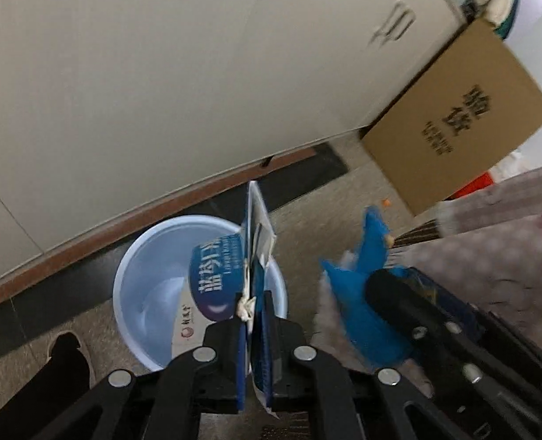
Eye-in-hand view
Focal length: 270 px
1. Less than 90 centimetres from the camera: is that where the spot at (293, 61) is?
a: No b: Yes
b: Yes
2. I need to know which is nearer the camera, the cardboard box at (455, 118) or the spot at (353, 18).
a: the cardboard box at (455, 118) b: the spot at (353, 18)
b: the spot at (353, 18)
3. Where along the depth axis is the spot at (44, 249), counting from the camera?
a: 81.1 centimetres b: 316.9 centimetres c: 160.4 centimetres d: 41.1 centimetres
d: 41.1 centimetres
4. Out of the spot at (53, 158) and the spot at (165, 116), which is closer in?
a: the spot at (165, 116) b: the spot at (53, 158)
b: the spot at (53, 158)
